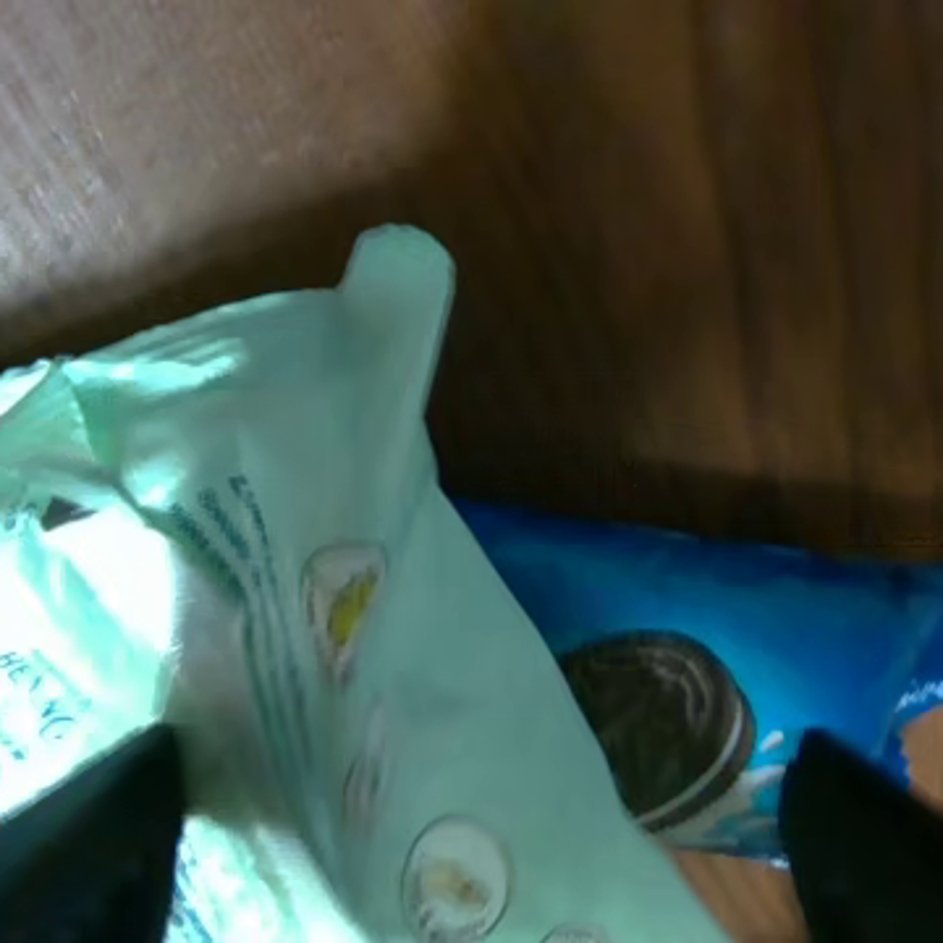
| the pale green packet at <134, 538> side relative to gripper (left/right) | Left. |
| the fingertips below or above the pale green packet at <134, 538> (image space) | Below. |
